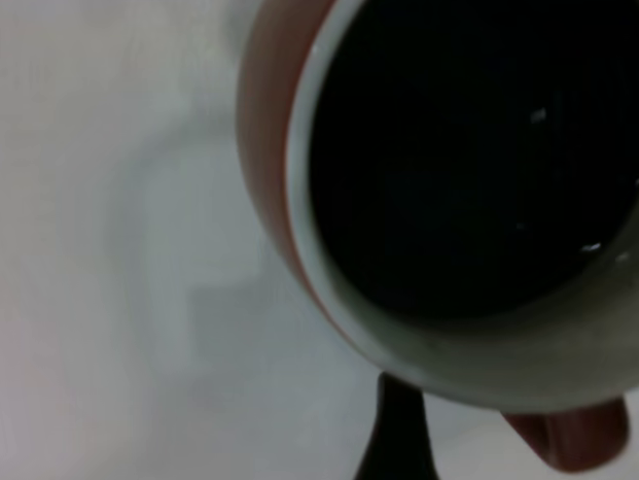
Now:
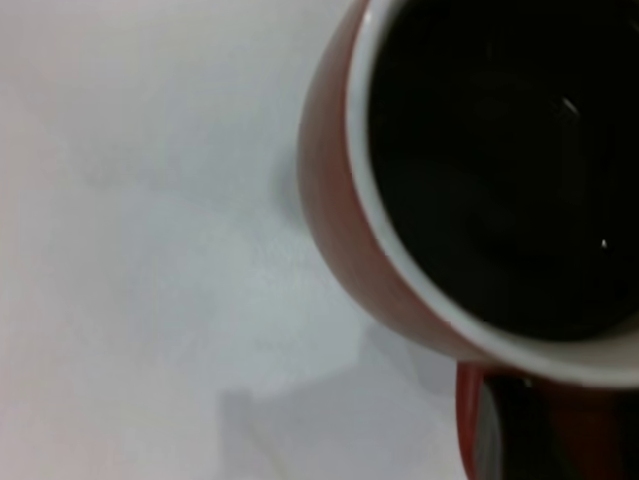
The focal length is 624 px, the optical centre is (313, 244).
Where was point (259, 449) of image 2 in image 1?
out of view
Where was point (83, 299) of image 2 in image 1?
out of view
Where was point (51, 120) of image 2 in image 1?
out of view
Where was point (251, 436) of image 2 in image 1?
out of view
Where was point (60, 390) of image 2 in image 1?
out of view
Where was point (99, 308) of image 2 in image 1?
out of view
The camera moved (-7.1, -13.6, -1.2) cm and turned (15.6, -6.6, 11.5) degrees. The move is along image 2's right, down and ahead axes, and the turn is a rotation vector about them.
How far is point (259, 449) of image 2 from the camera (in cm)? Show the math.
In image 1: out of view, so can't triangulate
Depth ≈ 20.0 cm
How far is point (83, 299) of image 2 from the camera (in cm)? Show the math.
In image 1: out of view, so can't triangulate
Depth ≈ 19.7 cm
